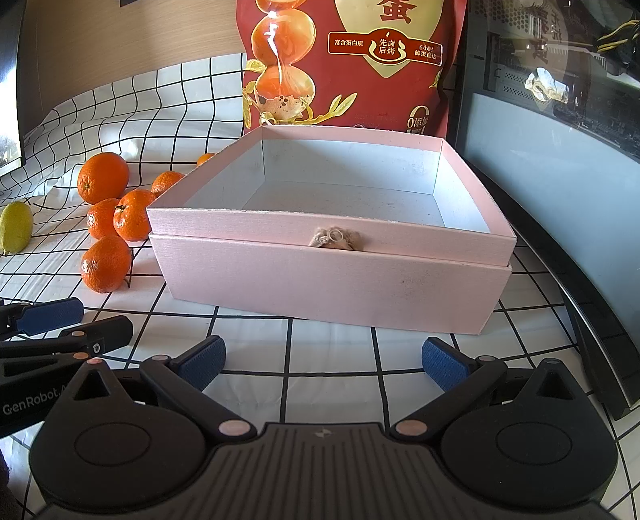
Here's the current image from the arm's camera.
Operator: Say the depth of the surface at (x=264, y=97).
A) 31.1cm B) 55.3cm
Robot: A)
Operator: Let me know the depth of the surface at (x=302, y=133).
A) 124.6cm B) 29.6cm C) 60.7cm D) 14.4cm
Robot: B)
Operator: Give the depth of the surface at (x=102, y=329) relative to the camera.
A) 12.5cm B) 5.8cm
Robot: A)
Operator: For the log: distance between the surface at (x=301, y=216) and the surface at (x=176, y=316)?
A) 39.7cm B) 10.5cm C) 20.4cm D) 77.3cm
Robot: B)
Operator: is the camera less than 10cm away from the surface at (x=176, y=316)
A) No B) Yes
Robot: A)
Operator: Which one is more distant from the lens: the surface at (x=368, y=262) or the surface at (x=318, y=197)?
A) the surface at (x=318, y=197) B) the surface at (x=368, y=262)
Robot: A)
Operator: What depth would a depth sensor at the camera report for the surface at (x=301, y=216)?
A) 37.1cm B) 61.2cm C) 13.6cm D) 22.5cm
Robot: C)
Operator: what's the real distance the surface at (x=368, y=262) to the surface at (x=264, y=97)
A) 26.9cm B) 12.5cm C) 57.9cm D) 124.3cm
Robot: A)
